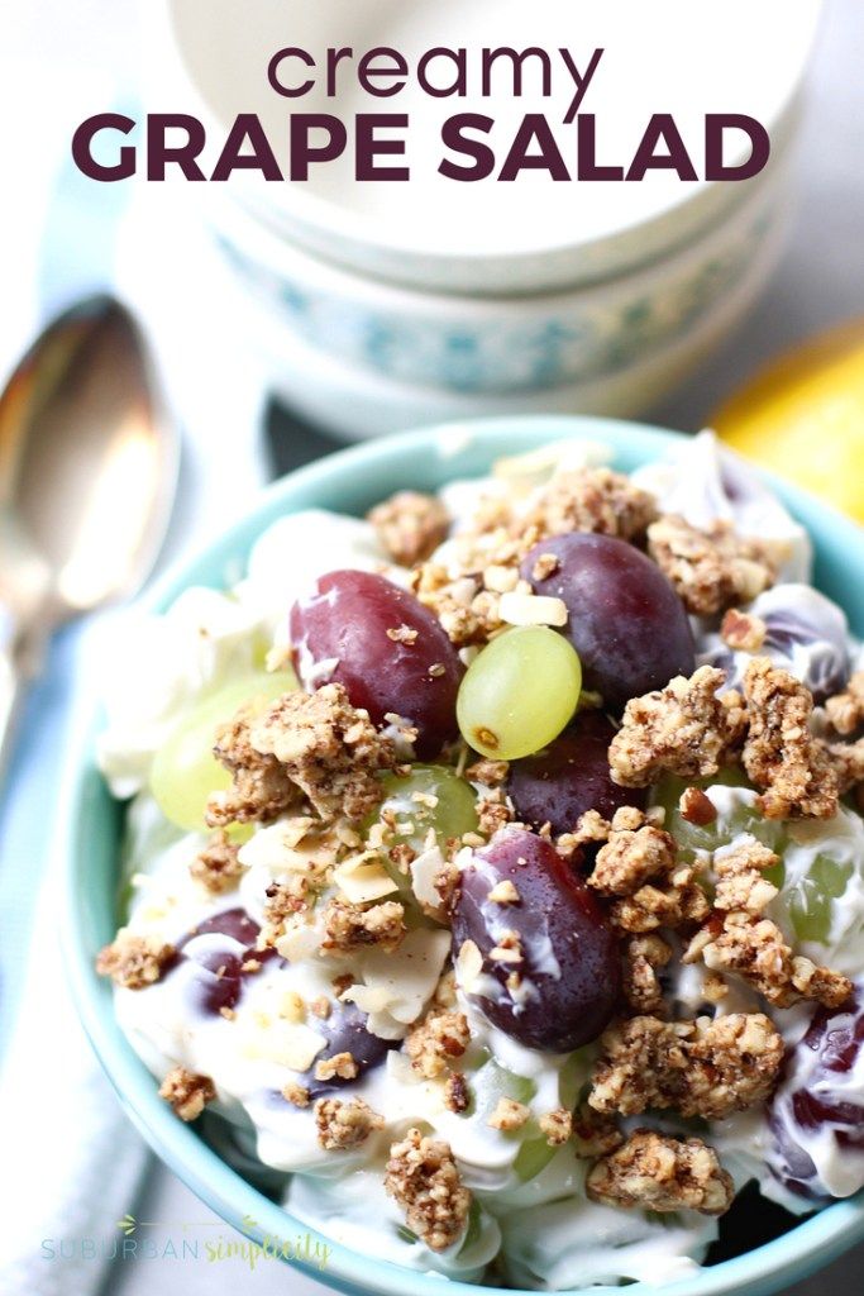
Q: Tell me how far it is between the green grape at <195, 748> and the purple grape at <544, 943>. (Unit: centimetres) A rough figure will do. Write numbers in words.
A: Five centimetres.
